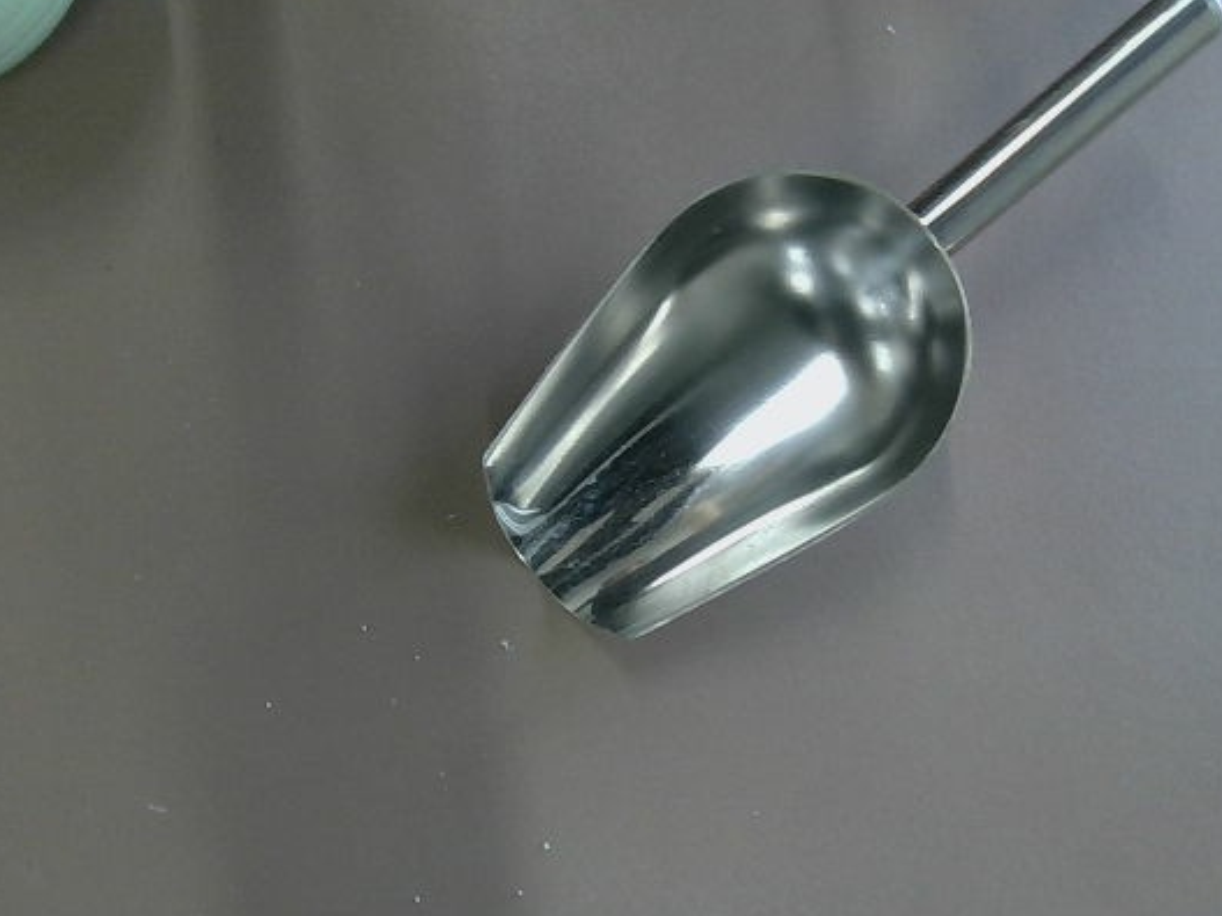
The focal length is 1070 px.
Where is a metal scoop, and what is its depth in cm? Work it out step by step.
Pixel: (724, 411)
Opposite edges: (778, 174), (963, 382)
Size in pixels = √((963 - 778)² + (382 - 174)²) = 278 px
Real size ≈ 7.6 cm
Distance from the camera = focal length · real size / size in pixels = 1070 · 7.6 / 278 = 29.3 cm
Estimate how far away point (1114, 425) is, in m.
0.329
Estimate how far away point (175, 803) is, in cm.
33.0
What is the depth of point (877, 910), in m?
0.328
